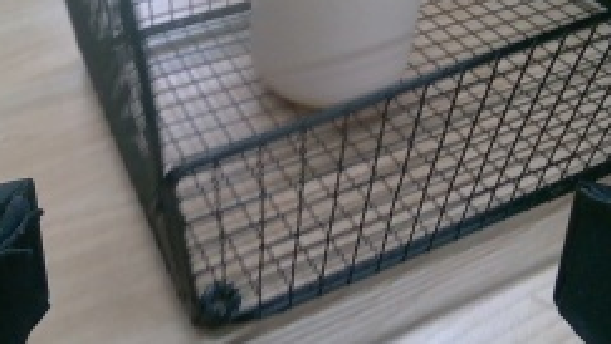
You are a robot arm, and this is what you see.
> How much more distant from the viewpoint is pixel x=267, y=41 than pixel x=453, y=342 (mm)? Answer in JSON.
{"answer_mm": 60}
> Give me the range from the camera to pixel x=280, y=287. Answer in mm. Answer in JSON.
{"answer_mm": 225}
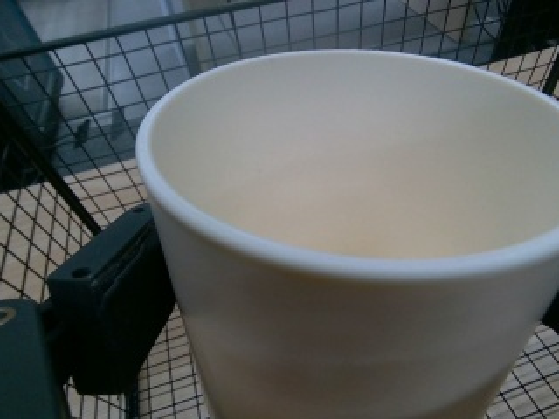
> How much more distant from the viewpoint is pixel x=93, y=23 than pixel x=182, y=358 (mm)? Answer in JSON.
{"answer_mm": 2087}
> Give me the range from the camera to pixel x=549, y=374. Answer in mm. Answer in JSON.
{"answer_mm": 200}
